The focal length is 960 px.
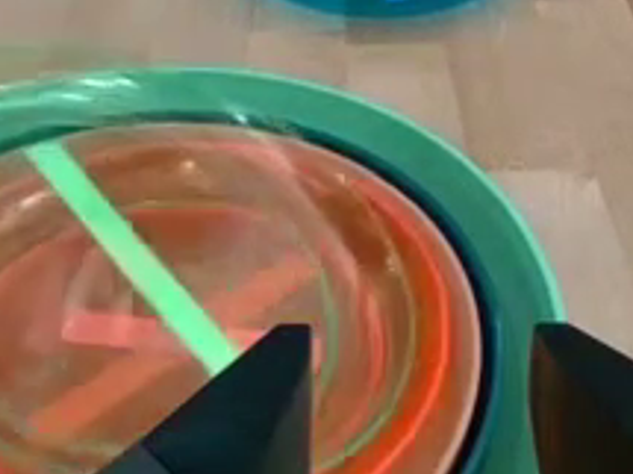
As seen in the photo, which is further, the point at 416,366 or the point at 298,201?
the point at 298,201

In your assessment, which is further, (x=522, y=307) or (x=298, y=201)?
(x=298, y=201)

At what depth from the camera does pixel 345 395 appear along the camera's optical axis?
0.248 metres

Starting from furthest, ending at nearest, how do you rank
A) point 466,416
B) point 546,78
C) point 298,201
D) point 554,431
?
point 546,78
point 298,201
point 466,416
point 554,431

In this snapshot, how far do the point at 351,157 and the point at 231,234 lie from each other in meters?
0.047

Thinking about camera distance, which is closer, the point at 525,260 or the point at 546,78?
the point at 525,260

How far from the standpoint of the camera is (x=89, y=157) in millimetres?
307

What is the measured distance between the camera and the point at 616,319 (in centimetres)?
30.2

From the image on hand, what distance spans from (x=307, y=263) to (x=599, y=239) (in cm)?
11.0

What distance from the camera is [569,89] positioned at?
1.314 ft

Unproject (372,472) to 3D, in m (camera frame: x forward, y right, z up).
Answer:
(0.221, 0.013, -0.054)

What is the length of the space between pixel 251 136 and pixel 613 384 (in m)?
0.236

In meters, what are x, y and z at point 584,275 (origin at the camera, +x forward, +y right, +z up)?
(0.317, 0.089, -0.013)

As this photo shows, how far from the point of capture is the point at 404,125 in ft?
1.028

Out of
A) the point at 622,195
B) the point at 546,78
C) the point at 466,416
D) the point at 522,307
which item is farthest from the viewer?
the point at 546,78

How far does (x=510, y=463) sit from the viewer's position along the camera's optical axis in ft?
0.713

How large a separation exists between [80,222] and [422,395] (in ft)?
0.403

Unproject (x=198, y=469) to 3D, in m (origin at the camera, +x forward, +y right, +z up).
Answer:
(0.070, -0.008, -0.017)

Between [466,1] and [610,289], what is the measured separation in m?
0.199

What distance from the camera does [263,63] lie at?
426 mm

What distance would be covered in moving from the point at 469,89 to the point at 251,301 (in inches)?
6.69

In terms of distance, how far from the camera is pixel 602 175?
35.7 cm

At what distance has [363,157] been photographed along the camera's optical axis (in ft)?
1.009
